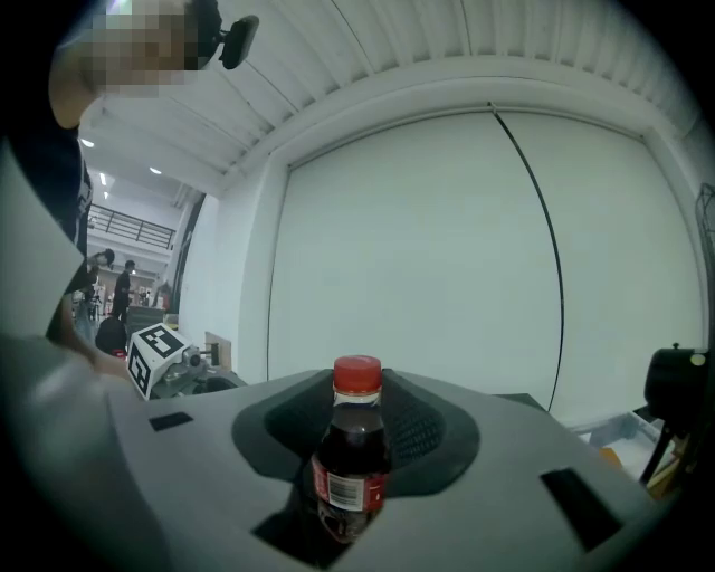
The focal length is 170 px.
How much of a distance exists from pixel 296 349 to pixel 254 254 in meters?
0.734

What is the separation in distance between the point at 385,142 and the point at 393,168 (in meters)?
0.286

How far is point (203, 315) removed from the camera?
1.307 meters

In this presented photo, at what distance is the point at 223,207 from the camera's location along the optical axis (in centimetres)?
154.4

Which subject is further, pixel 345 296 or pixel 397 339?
pixel 345 296

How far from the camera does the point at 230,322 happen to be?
1.012 m

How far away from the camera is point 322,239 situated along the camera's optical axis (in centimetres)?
102.9

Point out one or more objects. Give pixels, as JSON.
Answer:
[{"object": "upright red-capped cola bottle", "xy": [351, 470]}]

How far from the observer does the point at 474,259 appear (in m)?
0.652

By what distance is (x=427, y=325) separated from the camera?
2.297 ft

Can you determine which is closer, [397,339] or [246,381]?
[397,339]

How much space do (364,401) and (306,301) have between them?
37.80 inches

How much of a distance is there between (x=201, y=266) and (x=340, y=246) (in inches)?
73.00

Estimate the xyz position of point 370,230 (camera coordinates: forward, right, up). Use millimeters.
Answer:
(891, 63, 302)

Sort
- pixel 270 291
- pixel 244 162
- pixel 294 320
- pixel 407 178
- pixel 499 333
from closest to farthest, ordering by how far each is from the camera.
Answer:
1. pixel 499 333
2. pixel 407 178
3. pixel 294 320
4. pixel 270 291
5. pixel 244 162

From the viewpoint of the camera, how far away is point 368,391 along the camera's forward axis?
0.104m

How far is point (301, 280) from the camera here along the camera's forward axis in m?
1.053

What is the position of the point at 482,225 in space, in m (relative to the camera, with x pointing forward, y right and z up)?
(0.651, 0.567, 0.281)
